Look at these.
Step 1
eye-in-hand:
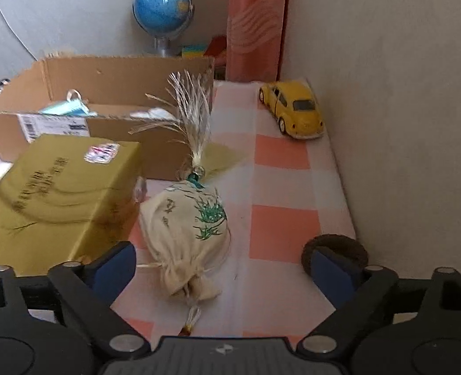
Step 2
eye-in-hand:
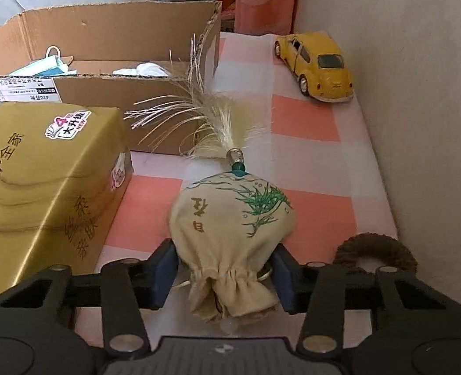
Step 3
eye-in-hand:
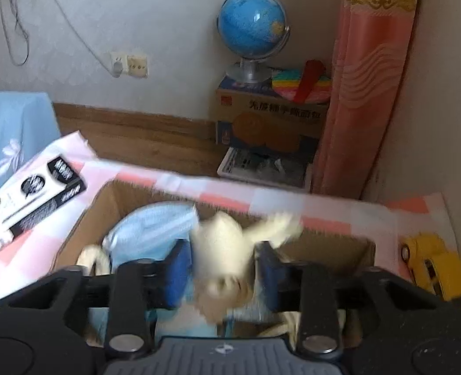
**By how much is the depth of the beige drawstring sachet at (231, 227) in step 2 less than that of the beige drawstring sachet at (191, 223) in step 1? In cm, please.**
7.4

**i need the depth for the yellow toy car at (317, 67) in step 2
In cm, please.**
26.7

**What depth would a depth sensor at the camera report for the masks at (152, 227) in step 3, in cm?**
25.6

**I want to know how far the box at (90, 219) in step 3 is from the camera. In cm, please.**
25.5

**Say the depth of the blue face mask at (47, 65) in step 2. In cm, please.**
22.4

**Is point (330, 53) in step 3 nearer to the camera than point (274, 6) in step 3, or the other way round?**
point (274, 6) in step 3

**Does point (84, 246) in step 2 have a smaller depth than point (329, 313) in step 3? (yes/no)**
no

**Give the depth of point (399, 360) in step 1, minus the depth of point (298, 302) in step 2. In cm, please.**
-5.0

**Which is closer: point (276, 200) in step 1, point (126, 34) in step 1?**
point (276, 200) in step 1

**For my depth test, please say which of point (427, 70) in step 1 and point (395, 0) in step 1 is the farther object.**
point (395, 0) in step 1

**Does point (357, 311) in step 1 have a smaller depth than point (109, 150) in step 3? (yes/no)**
yes

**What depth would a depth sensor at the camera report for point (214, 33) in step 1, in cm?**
116.5

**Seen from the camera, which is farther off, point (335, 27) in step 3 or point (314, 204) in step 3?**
point (335, 27) in step 3

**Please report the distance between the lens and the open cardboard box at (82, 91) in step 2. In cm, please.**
18.5

